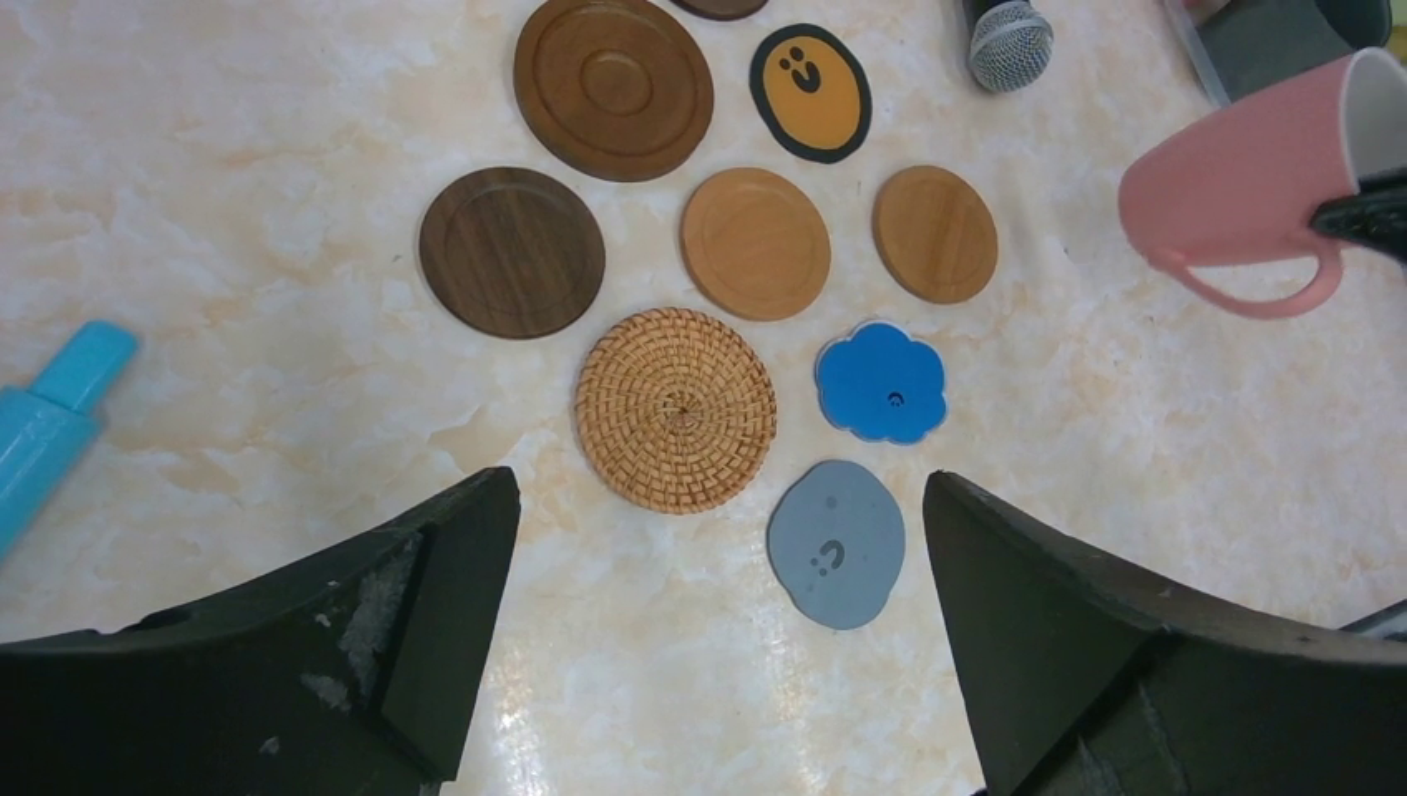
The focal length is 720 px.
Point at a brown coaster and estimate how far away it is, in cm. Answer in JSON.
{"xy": [676, 402], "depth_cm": 37.3}
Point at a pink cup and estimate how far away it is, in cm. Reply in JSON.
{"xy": [1223, 191], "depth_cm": 33.0}
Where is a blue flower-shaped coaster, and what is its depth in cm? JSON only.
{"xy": [876, 368], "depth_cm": 42.1}
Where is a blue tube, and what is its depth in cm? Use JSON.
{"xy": [45, 413], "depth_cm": 26.4}
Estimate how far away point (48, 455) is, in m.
0.27
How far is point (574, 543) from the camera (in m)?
0.35
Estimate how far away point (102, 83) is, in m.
0.32
